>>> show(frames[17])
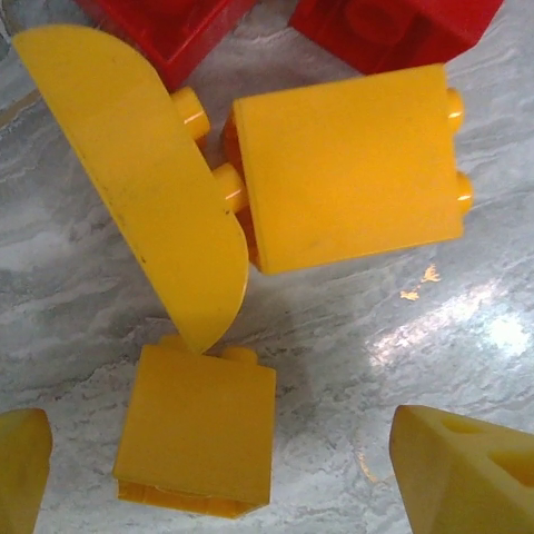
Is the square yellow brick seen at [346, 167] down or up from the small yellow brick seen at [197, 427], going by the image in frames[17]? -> up
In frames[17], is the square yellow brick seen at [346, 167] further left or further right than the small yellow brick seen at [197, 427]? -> right
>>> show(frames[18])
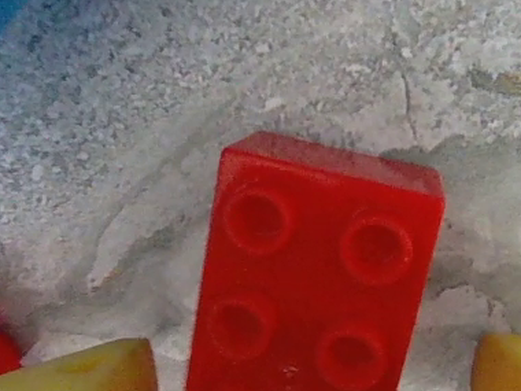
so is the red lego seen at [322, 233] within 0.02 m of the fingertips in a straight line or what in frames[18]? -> no
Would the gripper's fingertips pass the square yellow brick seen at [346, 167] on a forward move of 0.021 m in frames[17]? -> yes
